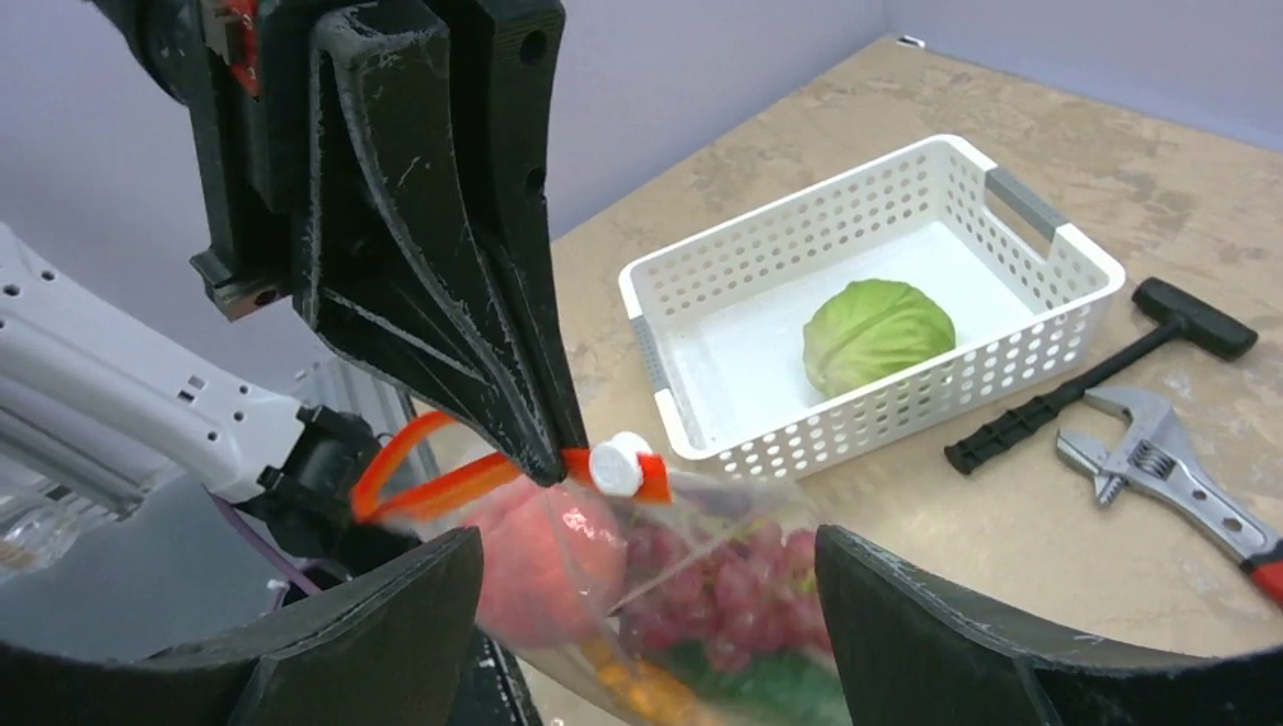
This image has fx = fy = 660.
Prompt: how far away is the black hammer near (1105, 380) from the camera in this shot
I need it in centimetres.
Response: Close to 43.5 cm.

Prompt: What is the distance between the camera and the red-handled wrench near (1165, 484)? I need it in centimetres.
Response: About 37.9 cm.

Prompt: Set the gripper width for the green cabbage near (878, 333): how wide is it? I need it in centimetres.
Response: Somewhere near 9.3 cm.

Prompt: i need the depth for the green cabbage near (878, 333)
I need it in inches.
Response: The green cabbage near (878, 333) sits about 16.6 in away.

